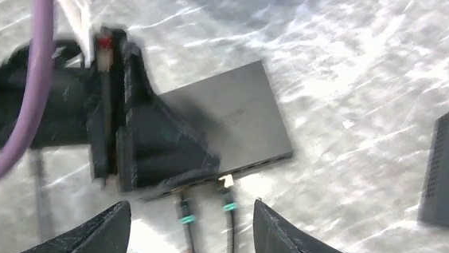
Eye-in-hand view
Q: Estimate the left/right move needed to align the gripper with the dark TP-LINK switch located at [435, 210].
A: Looks like 0.197 m to the right.
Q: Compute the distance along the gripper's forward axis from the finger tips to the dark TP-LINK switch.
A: 0.059 m.
